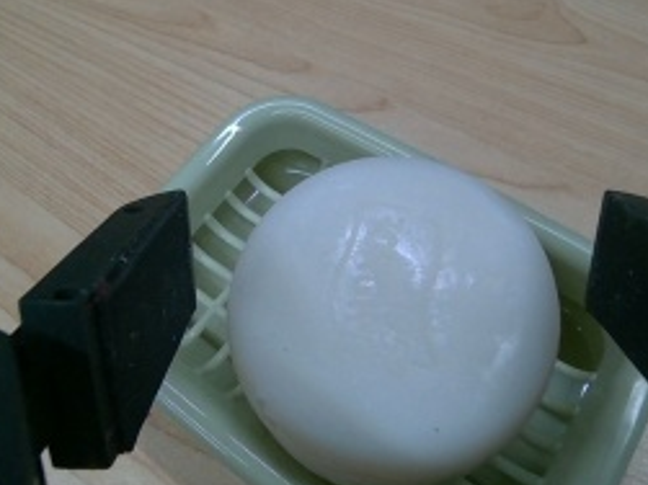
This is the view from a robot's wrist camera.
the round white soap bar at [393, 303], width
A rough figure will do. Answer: roughly 62 mm
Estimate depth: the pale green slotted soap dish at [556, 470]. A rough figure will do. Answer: roughly 111 mm
